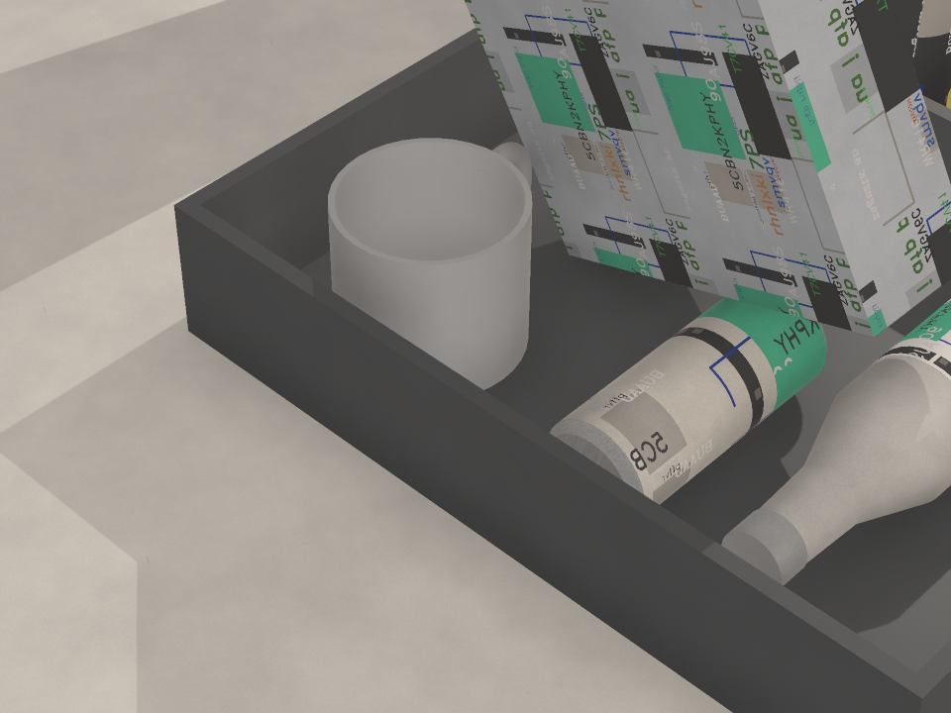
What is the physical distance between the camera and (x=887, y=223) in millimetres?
858

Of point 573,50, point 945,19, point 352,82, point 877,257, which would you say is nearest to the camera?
point 877,257

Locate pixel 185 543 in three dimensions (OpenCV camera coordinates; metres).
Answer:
(-0.122, 0.079, 0.906)

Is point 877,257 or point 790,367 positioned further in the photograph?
point 790,367

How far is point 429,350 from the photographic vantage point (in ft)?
3.102

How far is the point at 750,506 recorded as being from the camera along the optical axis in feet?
3.015

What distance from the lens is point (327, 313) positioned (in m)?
0.907

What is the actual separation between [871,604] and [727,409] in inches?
3.95

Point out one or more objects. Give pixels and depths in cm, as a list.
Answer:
- mug [439, 223]: 100.8 cm
- bottle [863, 456]: 87.3 cm

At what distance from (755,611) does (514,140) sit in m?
0.385

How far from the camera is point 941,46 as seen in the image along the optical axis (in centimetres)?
109.4

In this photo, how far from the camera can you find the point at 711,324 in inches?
36.50

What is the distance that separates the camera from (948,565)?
2.934 feet

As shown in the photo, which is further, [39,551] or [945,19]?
[945,19]

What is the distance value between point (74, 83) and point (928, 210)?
1.625ft

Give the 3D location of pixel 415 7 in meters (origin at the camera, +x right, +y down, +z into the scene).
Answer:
(-0.034, -0.196, 1.207)

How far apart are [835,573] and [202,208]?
31.8 cm

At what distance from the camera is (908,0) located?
42.23 inches
